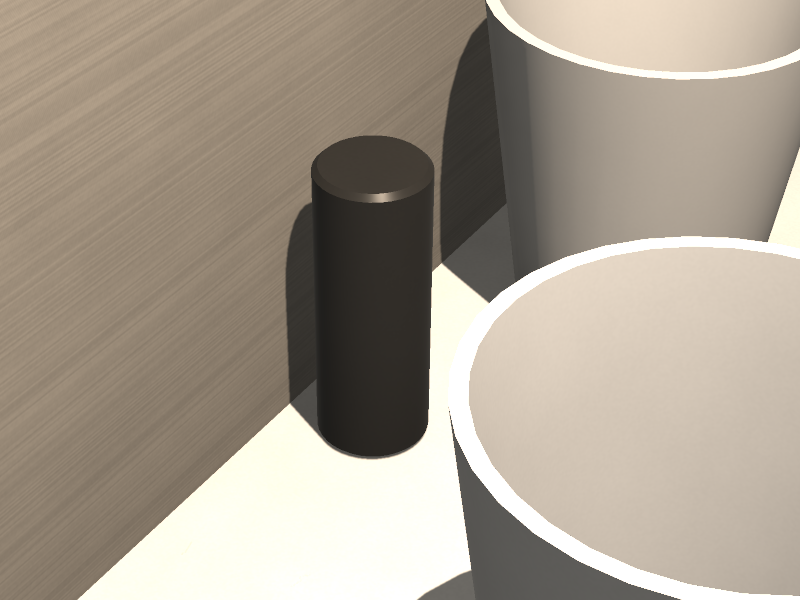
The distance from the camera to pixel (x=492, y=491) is 9.3 in.
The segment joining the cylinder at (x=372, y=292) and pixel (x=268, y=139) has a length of 1.5 in.
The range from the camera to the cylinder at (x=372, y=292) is 14.1 in.
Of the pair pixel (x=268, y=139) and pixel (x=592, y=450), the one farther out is pixel (x=268, y=139).
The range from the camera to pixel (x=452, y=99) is 16.6 in.
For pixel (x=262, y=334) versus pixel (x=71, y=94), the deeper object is pixel (x=262, y=334).
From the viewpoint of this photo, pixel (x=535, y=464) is 11.4 in away.
